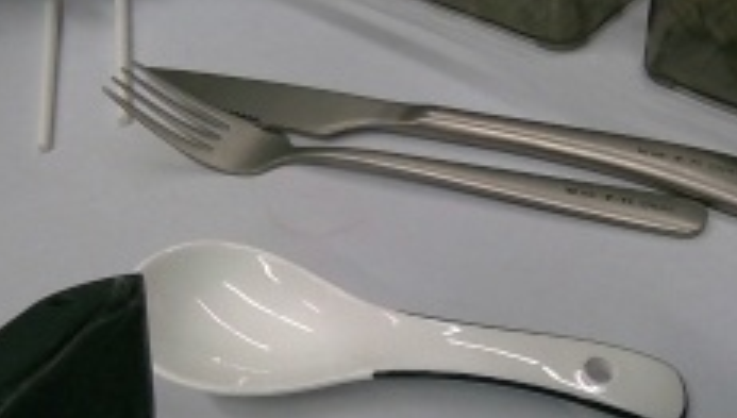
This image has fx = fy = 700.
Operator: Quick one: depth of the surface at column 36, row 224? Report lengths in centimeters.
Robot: About 23.7 cm.
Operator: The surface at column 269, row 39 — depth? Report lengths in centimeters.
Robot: About 28.8 cm.
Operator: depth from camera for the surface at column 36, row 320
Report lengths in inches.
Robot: About 2.9 in.
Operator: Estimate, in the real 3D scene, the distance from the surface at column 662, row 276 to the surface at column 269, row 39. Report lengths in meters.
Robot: About 0.184 m.
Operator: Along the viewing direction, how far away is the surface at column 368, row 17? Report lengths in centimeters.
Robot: About 28.4 cm.
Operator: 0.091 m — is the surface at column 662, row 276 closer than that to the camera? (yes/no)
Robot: No.
